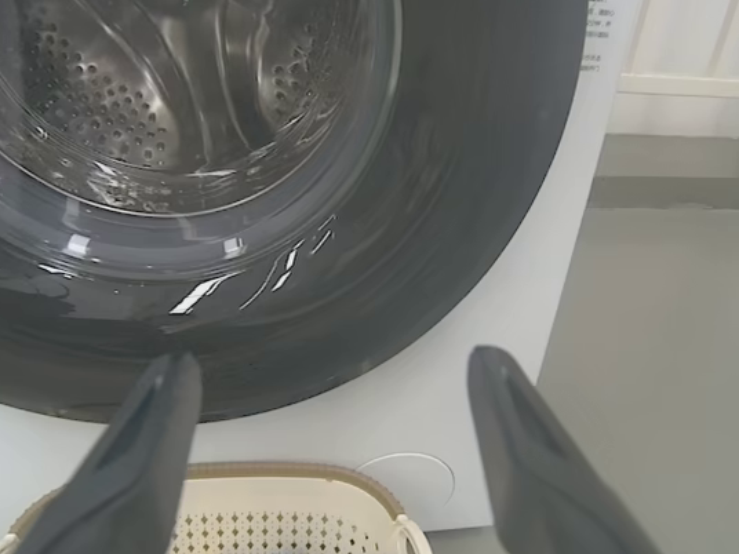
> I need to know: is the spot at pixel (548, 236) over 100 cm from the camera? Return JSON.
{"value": false}
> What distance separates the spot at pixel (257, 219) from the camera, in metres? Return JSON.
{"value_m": 0.443}
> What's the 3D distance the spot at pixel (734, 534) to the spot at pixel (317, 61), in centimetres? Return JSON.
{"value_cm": 60.2}
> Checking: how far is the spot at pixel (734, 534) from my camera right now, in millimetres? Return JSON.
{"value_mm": 674}
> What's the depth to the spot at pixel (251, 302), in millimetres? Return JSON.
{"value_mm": 425}
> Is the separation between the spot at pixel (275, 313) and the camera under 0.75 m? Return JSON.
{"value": true}
